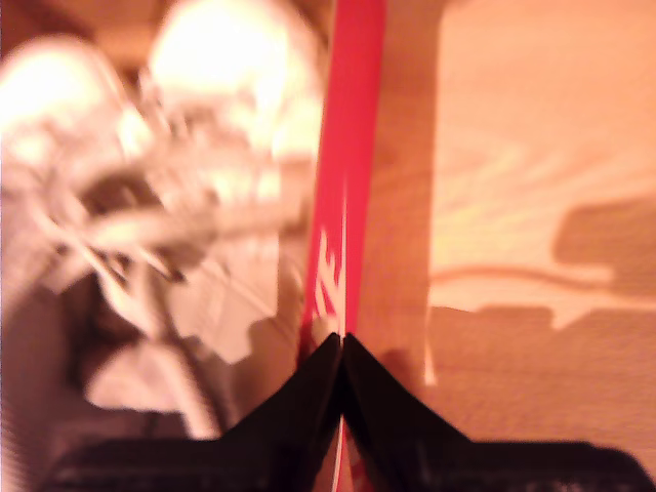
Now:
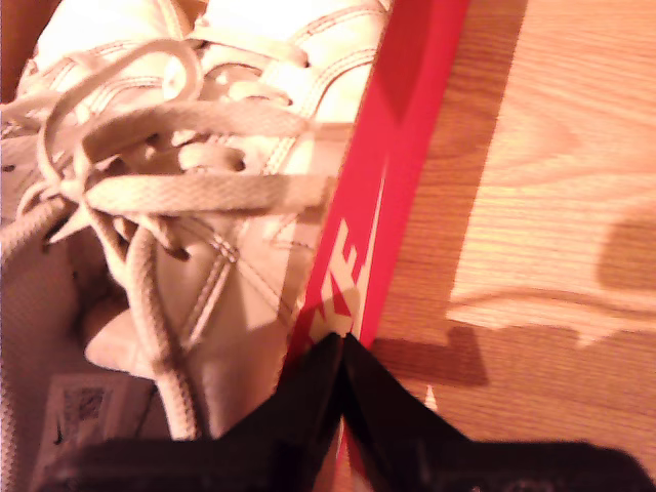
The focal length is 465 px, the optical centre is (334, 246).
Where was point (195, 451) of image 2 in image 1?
on the gripper
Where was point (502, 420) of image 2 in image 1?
hidden
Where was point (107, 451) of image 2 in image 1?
on the gripper
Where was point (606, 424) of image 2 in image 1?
[430, 385]
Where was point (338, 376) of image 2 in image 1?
on the gripper
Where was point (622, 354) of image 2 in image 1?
[437, 325]
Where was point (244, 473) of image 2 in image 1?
on the gripper
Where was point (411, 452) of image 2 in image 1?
on the gripper
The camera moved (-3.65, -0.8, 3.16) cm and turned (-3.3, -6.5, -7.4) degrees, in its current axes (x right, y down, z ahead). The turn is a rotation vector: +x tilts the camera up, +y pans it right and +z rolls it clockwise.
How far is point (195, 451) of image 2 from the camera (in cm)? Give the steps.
Same point in image 1: it moves with the camera, so can't triangulate
Depth ≈ 5.6 cm
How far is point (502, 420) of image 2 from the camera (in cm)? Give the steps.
Same point in image 1: hidden, so can't triangulate
Depth ≈ 16.4 cm
